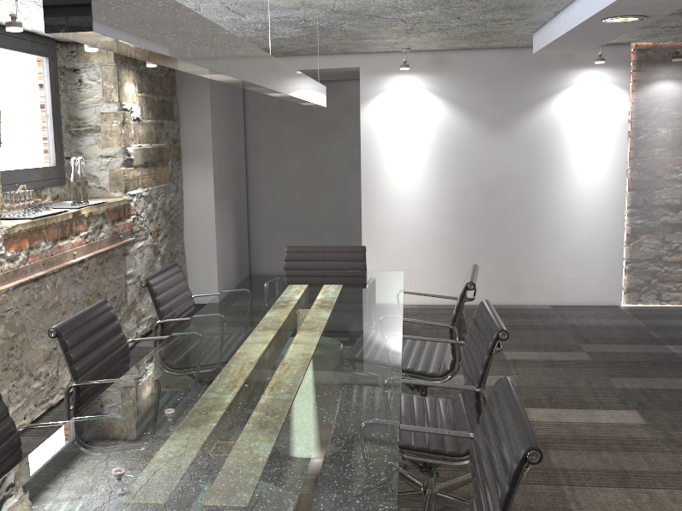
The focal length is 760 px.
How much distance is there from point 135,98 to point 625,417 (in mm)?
3876

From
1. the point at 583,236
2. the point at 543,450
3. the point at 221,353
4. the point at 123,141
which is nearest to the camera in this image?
the point at 221,353

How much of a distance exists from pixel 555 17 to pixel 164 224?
3.31 m

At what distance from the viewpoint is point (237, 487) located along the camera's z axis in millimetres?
1674

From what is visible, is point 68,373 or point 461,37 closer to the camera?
point 68,373

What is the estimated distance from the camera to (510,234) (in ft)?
21.2

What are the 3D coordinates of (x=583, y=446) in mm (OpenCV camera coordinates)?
(1135, 897, 3616)

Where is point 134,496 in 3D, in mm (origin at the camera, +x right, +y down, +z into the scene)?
(-447, 522, 1633)

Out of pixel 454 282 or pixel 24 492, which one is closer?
pixel 24 492

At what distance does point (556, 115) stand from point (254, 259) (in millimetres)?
3462

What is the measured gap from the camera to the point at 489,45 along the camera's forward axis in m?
6.06

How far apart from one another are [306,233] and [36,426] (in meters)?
5.89

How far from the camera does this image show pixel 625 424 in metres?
3.87

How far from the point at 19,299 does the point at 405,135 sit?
361 cm

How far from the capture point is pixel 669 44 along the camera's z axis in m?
5.25

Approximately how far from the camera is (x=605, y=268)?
6.44 meters

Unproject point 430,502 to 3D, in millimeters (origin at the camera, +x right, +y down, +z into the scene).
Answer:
(328, 910, 2815)

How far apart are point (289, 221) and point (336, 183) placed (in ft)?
2.10

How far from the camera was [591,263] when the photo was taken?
644 cm

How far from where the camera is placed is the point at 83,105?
5.22m

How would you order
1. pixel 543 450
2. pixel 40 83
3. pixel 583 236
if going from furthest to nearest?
pixel 583 236
pixel 40 83
pixel 543 450

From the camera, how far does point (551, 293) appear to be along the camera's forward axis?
21.4 ft

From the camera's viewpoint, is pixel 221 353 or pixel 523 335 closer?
pixel 221 353
